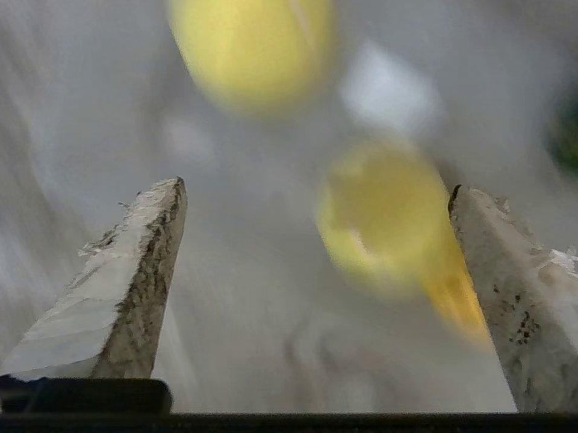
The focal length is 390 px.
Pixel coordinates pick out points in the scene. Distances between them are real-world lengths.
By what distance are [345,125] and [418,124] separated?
3.8 cm

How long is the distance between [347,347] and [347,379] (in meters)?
0.03

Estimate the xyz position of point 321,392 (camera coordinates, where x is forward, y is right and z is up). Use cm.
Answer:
(30.3, 2.5, -13.8)

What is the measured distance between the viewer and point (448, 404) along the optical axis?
283 mm

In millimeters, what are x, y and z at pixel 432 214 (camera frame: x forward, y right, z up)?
(173, 64, 1)

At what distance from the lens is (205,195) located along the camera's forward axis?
0.24 metres

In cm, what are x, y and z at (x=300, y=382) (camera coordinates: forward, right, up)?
(30.2, 0.9, -13.0)

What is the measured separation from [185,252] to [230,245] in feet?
0.11

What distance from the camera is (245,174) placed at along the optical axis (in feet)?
0.77

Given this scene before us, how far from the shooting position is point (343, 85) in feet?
0.66

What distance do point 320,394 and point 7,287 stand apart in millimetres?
269

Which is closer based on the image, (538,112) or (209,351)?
(538,112)

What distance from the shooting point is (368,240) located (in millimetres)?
176

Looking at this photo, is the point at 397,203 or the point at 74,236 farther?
the point at 74,236

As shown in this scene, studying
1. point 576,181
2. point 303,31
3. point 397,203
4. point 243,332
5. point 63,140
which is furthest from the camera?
point 243,332

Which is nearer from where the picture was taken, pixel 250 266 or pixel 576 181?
pixel 576 181

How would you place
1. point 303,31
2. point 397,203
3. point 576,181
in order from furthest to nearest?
1. point 576,181
2. point 397,203
3. point 303,31

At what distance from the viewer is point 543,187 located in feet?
0.67

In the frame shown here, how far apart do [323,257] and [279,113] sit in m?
0.10

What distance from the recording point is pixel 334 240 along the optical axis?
186 millimetres

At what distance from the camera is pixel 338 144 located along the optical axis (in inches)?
8.45

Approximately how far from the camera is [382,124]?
205 mm

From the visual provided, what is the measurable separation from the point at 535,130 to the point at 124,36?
22.1 centimetres
